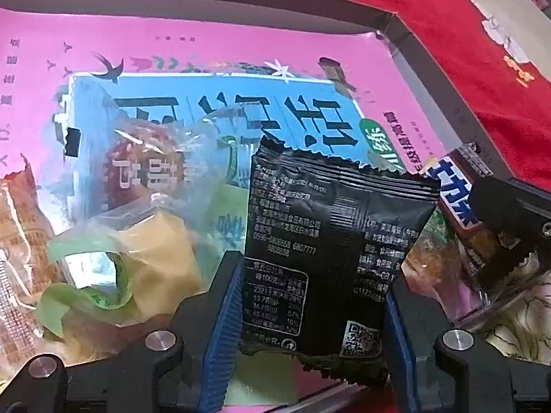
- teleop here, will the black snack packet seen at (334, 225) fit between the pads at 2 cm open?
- no
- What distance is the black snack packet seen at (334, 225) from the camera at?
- 10.2 cm
